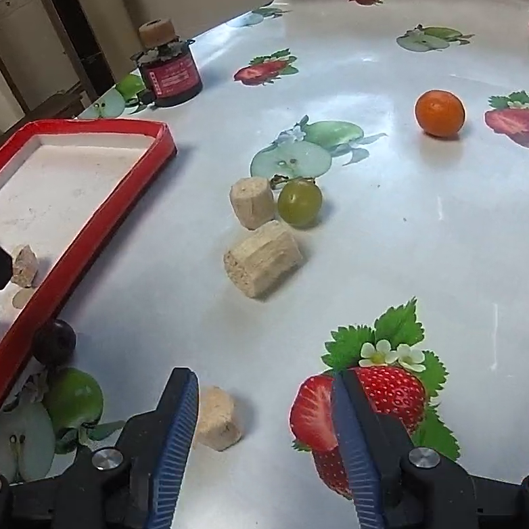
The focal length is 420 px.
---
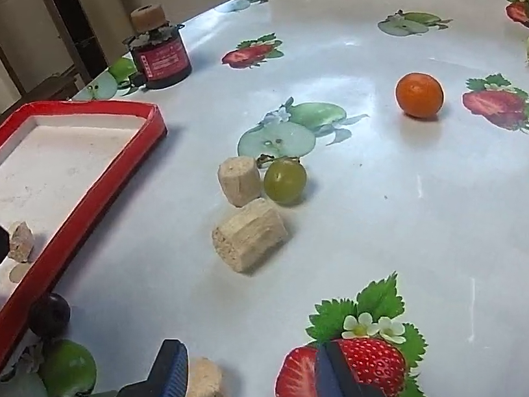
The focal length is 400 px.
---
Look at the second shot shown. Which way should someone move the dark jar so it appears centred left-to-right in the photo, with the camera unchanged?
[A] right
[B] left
[A]
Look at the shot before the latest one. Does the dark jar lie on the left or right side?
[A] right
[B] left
[B]
